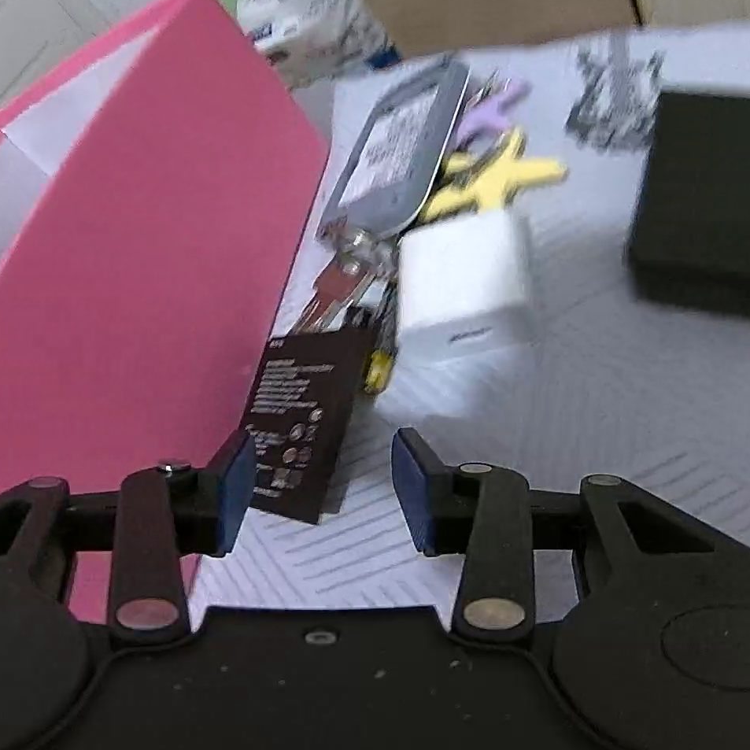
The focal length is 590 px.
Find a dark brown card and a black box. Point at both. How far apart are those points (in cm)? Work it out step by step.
Dark brown card: pixel (302, 421), depth ≈ 19.0 cm
Black box: pixel (723, 208), depth ≈ 13.8 cm
Offset in the image plane ≈ 13.9 cm
Depth offset = 19.0 - 13.8 = 5.2 cm
Total distance = √(offset in the image plane² + depth offset²) = √(13.9² + 5.2²) = 14.8 cm
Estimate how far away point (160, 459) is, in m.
0.183
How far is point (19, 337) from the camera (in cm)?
14.5
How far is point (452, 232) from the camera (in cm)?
19.0
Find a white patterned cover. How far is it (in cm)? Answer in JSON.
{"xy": [677, 475], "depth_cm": 12.8}
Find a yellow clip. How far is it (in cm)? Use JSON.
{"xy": [504, 176], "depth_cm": 20.6}
